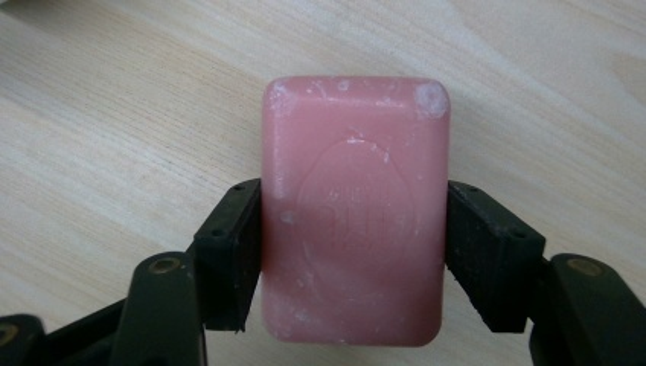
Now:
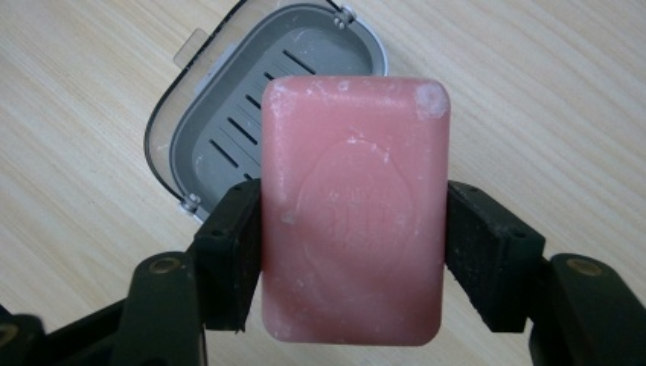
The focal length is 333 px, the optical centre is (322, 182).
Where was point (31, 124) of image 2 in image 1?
out of view
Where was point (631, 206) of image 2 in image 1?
out of view
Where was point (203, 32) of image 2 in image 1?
out of view
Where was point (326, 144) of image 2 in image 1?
moved
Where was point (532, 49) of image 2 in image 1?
out of view
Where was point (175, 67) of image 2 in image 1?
out of view
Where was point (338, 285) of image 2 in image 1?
moved
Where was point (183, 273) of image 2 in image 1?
on the gripper
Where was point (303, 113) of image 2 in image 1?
moved
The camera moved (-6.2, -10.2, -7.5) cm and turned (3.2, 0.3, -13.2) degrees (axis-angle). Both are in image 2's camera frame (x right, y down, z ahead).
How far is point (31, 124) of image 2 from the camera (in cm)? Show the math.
In image 1: out of view, so can't triangulate
Depth ≈ 22.9 cm
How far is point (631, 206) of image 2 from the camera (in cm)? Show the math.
In image 1: out of view, so can't triangulate
Depth ≈ 19.7 cm
